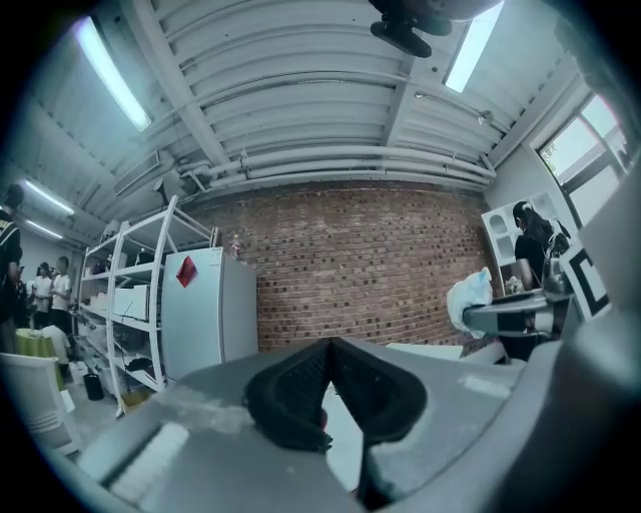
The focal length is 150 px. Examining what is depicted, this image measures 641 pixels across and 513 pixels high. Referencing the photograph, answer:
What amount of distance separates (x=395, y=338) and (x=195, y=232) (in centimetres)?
209.8

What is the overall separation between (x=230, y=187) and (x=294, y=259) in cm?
124.4

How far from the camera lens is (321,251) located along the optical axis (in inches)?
55.34

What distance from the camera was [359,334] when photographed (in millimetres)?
1204

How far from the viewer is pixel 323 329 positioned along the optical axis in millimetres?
1220

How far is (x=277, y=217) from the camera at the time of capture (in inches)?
59.70

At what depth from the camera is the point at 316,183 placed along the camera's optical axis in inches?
64.46

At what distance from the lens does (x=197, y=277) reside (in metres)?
0.738

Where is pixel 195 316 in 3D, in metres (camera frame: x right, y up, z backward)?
(-0.737, -0.328, -0.675)

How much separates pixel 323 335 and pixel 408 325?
774mm

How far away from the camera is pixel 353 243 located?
1.424 meters

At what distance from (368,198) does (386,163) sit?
0.436m

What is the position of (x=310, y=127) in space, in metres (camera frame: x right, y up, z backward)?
(-0.149, 1.395, -1.304)

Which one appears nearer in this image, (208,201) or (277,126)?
(277,126)

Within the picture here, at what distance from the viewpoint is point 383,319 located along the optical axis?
123.3cm

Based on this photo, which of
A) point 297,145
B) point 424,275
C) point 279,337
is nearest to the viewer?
point 279,337

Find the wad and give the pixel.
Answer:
(469, 300)

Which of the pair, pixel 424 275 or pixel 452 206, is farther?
pixel 452 206
